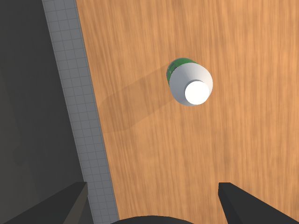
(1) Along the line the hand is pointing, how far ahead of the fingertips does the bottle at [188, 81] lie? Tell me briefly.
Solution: Along the tool axis, the bottle at [188, 81] sits beyond the tool tip by 7.9 inches.
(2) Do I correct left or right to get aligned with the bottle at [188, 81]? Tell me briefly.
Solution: The bottle at [188, 81] lies to the gripper's right.
